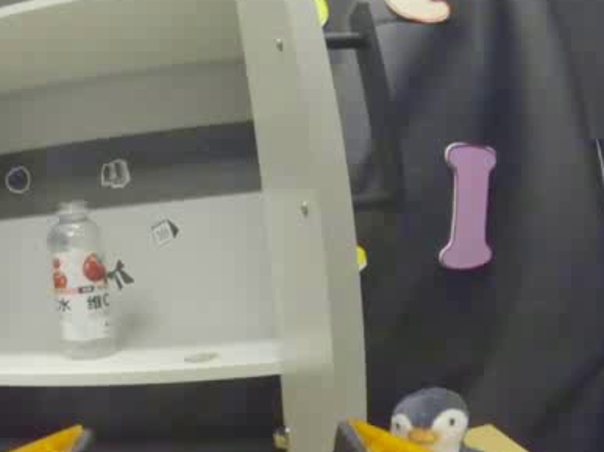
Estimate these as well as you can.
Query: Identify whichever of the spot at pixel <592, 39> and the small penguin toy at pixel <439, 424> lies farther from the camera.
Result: The spot at pixel <592, 39>.
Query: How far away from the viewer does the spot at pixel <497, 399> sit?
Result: Around 1003mm.
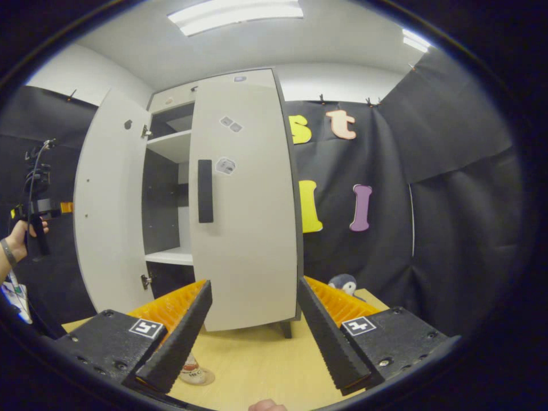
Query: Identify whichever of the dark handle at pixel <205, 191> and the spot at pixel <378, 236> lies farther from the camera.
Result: The spot at pixel <378, 236>.
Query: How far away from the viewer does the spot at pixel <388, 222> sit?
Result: Around 907mm.
